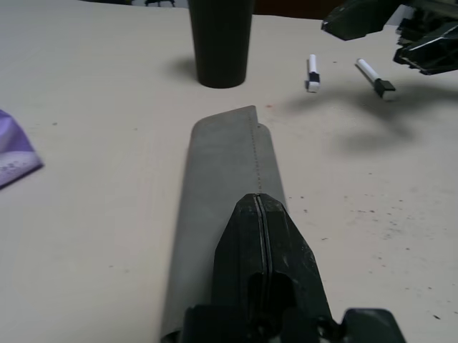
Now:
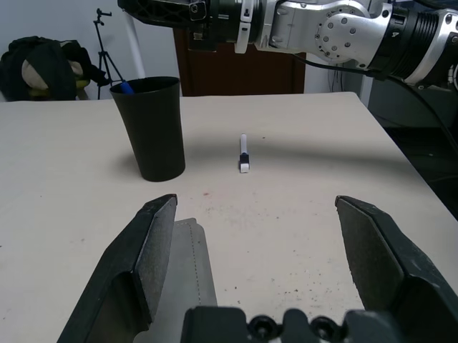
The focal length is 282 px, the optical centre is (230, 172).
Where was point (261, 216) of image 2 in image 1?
[332, 135]
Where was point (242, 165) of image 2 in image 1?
[311, 83]
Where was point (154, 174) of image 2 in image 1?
[214, 79]
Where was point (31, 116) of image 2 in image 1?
[83, 15]
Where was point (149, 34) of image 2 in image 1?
out of view
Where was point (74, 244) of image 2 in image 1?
[127, 133]
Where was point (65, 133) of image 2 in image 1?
[117, 34]
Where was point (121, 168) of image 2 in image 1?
[176, 72]
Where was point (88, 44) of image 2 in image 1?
out of view
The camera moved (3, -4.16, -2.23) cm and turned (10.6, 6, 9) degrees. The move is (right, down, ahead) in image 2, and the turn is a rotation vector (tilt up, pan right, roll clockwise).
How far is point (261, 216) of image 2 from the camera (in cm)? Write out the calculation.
In image 1: (332, 135)
Lens distortion: small
Without the rotation = (332, 135) rotated by (-10.6, -6, -9) degrees = (296, 175)
Disparity in y = 175 - 216 = -41 px
Pixels from centre = 175 - 172 = 3 px
Depth = (focal length * move down - pixels from centre * move ahead) / disparity = (282 * (-4.16) - 3 * (-2.23)) / (-41) = (-1173.12 - (-6.69)) / (-41) = -1166.43 / (-41) = 28.4 cm
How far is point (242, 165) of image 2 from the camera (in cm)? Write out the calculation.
In image 1: (311, 83)
Lens distortion: small
Without the rotation = (311, 83) rotated by (-10.6, -6, -9) degrees = (267, 130)
Disparity in y = 130 - 165 = -35 px
Pixels from centre = 130 - 172 = -42 px
Depth = (focal length * move down - pixels from centre * move ahead) / disparity = (282 * (-4.16) - (-42) * (-2.23)) / (-35) = (-1173.12 - 93.66) / (-35) = -1266.78 / (-35) = 36.2 cm
